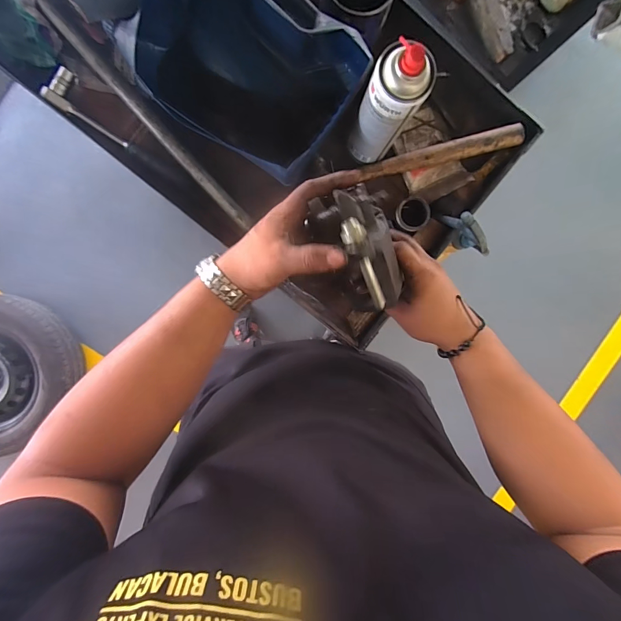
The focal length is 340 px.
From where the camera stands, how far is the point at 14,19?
1.656 ft

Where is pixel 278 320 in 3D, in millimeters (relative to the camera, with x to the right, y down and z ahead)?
(-120, 38, 1305)

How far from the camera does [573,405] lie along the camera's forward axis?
143.5 centimetres

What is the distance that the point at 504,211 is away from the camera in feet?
5.630

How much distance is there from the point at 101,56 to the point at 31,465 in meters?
0.530

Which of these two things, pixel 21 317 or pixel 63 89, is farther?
pixel 21 317

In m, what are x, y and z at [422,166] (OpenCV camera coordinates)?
(0.177, -0.227, 0.540)

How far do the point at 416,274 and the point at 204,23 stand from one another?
49.2 cm

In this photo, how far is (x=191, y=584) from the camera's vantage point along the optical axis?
15.7 centimetres

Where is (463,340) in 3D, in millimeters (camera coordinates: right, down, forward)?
(160, 31, 358)

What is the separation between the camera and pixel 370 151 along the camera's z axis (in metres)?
0.503

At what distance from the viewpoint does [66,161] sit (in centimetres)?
130.0

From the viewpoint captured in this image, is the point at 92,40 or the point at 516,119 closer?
the point at 92,40

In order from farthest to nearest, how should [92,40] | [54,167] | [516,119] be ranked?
1. [54,167]
2. [516,119]
3. [92,40]

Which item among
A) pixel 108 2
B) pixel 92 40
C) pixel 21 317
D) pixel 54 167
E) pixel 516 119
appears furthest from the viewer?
pixel 54 167

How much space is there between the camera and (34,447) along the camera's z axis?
0.280 meters

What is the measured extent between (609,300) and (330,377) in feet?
5.495

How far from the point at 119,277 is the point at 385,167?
141.6 cm

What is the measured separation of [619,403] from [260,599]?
1.909 m

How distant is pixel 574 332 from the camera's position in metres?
1.595

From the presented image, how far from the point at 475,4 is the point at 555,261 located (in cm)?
110.0

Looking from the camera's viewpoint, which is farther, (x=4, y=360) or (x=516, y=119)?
(x=4, y=360)

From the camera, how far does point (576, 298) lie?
1570 mm
